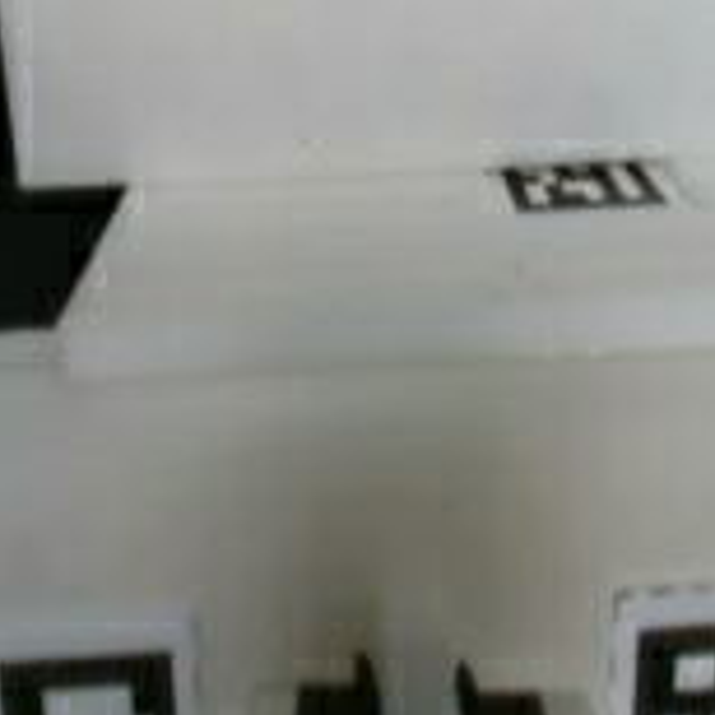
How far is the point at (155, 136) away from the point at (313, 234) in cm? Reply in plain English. The Euclidean distance from the point at (155, 136) to the point at (313, 234) measures 2.4 cm.
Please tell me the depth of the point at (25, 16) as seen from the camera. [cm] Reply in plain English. The distance from the camera to the point at (25, 16) is 9.6 cm.
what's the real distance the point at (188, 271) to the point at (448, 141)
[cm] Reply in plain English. In the real scene, the point at (188, 271) and the point at (448, 141) are separated by 3.8 cm, point to point.
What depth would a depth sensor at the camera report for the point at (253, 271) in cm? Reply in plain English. The distance between the lens and the point at (253, 271) is 8.6 cm.
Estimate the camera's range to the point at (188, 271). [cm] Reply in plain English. The camera is separated from the point at (188, 271) by 8.6 cm.
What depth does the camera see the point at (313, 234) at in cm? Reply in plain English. The camera is separated from the point at (313, 234) by 9.2 cm.
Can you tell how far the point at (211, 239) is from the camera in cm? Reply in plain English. The point at (211, 239) is at a depth of 9.2 cm.
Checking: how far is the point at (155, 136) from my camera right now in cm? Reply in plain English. The point at (155, 136) is at a depth of 9.9 cm.
